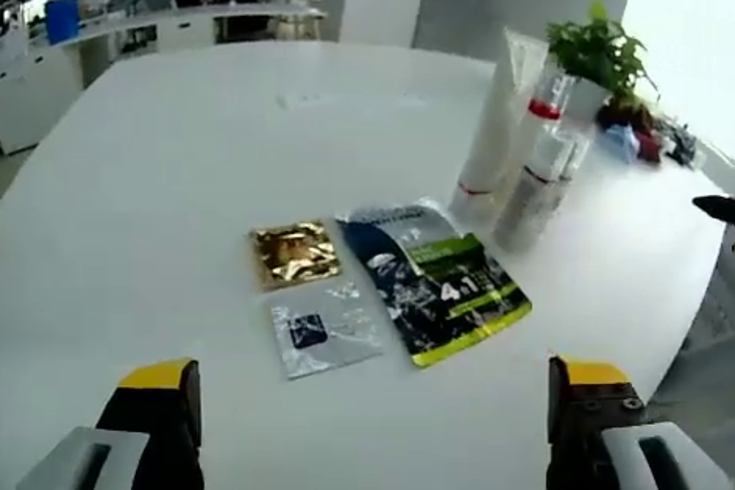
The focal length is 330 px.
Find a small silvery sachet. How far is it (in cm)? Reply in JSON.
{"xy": [320, 330], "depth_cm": 20.5}
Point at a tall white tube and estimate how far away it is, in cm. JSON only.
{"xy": [500, 116], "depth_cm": 25.2}
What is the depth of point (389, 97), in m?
0.584
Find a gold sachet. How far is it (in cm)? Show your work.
Position in the image: (297, 252)
Endpoints: (257, 261), (333, 245)
Span in the image = sqrt((333 - 257)^2 + (261 - 245)^2) = 78 px
Physical span ≈ 6.2 cm
Distance = focal length * physical span / span in the image = 330 * 6.2 / 78 = 26.2 cm
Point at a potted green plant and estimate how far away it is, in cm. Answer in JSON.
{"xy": [598, 53], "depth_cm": 66.1}
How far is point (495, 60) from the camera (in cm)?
248.3
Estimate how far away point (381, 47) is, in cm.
102.1
